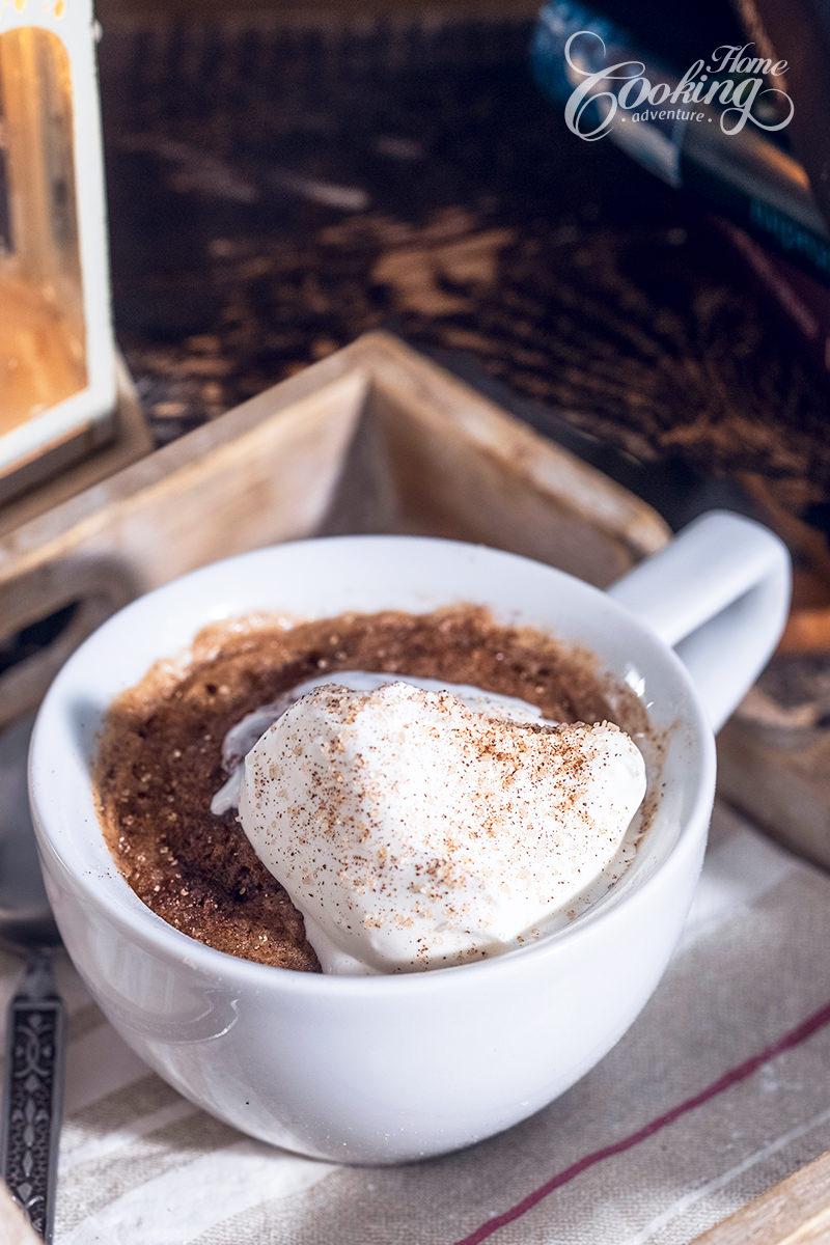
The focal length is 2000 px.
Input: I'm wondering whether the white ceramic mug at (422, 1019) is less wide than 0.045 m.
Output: No.
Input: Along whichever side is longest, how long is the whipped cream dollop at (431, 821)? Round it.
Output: 0.06 m.
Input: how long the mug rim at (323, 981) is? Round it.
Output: 0.09 m.
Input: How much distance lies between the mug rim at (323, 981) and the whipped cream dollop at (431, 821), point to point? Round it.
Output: 0.03 m.
